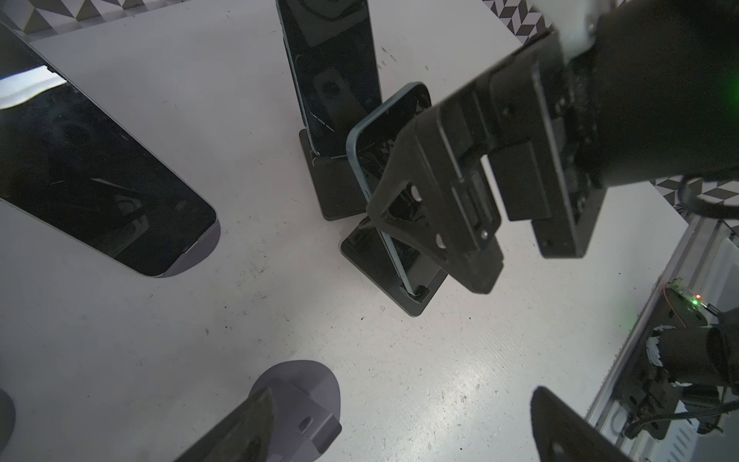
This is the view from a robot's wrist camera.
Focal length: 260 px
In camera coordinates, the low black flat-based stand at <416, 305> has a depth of 11.4 inches.
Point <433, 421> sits 10.4 inches from the camera.
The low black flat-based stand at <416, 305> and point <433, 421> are 4.3 inches apart.
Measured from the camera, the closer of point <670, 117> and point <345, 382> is point <670, 117>.
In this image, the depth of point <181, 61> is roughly 12.6 inches.
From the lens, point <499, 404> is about 11.2 inches away.
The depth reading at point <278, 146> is 12.4 inches.
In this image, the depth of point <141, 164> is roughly 7.6 inches.
